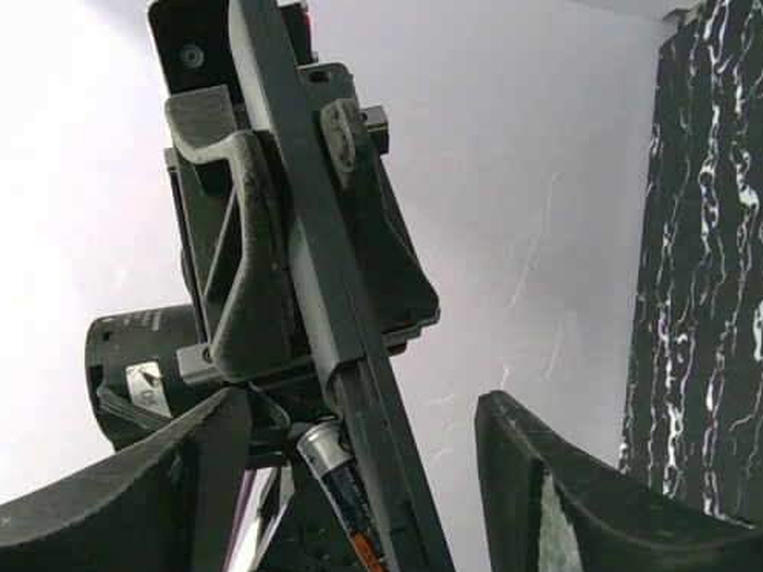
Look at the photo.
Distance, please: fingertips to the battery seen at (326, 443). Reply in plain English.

Straight-line range from the fingertips to the battery seen at (326, 443): 1.7 cm.

